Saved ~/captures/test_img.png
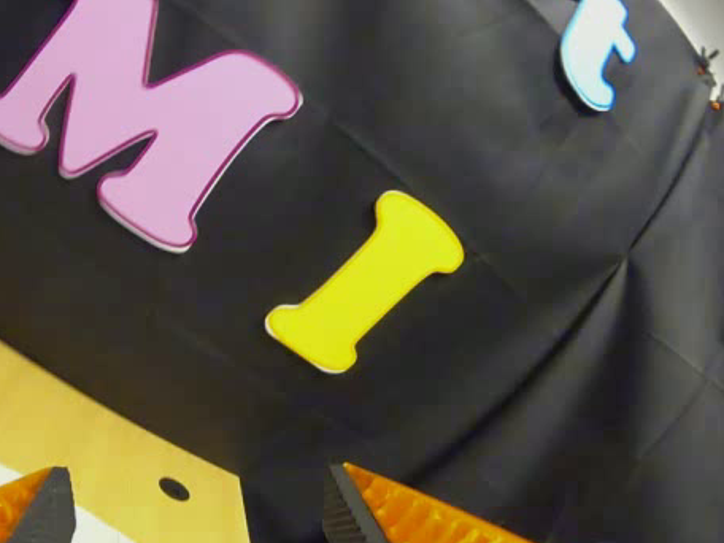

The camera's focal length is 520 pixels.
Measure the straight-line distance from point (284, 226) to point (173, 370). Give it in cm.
Approximately 31.7 centimetres
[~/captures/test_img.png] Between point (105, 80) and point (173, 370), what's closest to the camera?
Point (105, 80)
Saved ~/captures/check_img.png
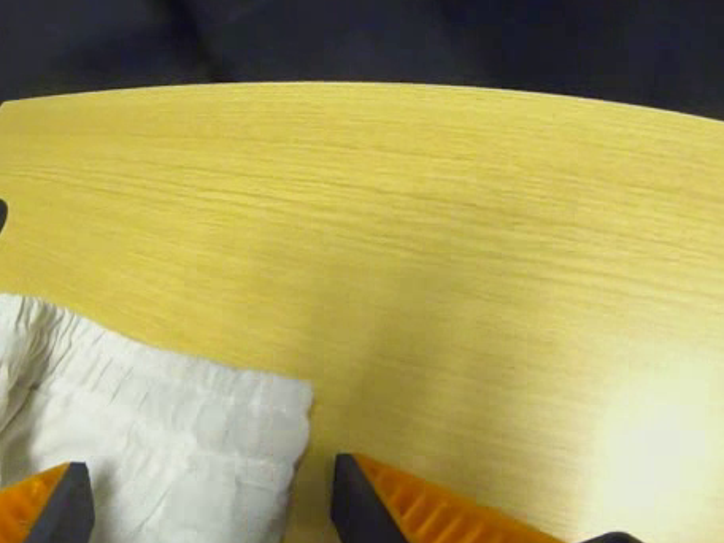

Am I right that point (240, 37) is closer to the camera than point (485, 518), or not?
No
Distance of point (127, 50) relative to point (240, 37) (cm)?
Approximately 13.7 centimetres
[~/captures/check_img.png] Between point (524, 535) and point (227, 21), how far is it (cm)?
Approximately 59.5 centimetres
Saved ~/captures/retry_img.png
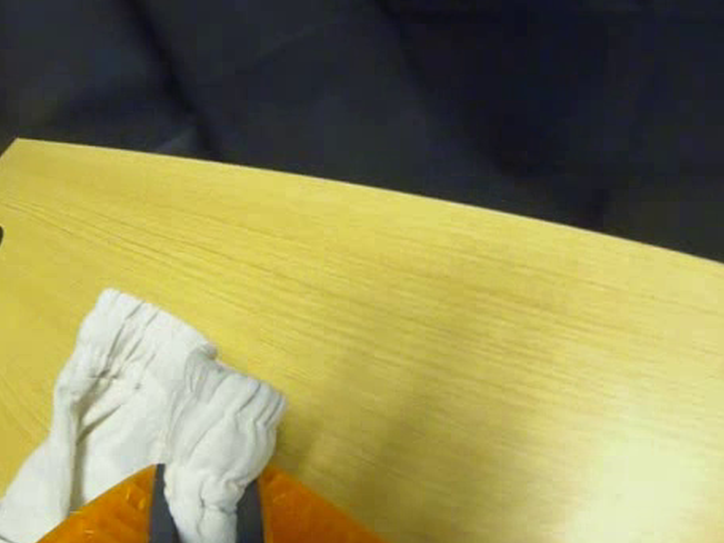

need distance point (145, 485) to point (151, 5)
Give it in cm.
Approximately 56.9 centimetres
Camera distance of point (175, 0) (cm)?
Approximately 46.8 centimetres
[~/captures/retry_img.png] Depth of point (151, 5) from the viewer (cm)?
Approximately 46.8 centimetres
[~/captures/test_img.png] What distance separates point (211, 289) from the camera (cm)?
Approximately 70.4 centimetres
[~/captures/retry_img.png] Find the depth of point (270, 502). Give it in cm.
Approximately 10.8 centimetres
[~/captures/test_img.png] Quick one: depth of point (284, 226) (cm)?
Approximately 69.7 centimetres
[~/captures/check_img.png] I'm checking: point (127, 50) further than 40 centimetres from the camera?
Yes
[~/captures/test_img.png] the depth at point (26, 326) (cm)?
Approximately 65.7 centimetres
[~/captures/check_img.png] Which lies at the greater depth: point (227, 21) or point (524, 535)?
Point (227, 21)
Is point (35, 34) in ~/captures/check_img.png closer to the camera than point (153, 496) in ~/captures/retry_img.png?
No
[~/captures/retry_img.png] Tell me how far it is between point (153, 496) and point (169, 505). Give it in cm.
Approximately 0.5 centimetres
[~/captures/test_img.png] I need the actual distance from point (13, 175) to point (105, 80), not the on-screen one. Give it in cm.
Approximately 20.0 centimetres
